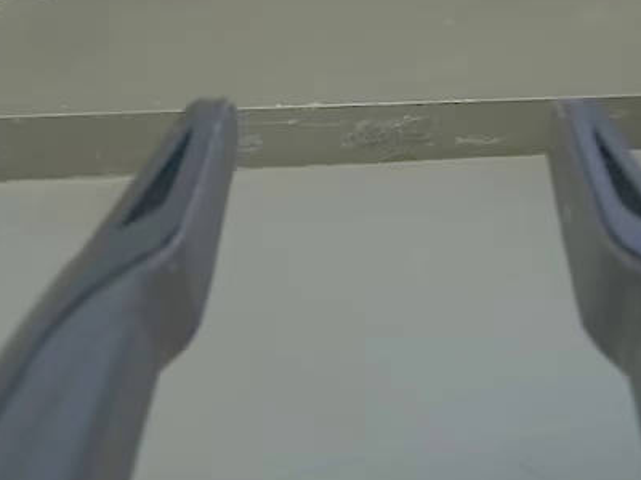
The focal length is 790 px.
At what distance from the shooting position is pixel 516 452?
0.581 metres

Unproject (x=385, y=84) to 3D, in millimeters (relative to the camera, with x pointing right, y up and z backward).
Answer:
(60, 146, -719)

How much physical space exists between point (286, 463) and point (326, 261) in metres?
0.171

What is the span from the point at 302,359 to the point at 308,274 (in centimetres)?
7.8

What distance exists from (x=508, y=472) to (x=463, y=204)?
0.245 metres

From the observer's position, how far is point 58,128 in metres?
0.682

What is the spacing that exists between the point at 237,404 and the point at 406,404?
4.79 inches

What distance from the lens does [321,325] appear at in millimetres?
641

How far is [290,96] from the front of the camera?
27.61 inches

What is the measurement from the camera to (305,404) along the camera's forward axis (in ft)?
1.968

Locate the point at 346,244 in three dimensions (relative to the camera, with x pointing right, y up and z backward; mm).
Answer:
(23, -2, -691)

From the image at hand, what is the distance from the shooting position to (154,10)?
0.781 metres

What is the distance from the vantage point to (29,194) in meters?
0.713

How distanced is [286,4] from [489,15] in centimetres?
21.8

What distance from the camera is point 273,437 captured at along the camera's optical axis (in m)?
0.584

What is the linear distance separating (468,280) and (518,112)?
0.173 meters

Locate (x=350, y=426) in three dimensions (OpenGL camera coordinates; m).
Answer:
(0.021, -0.129, -0.590)

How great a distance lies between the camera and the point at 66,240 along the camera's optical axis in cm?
68.3
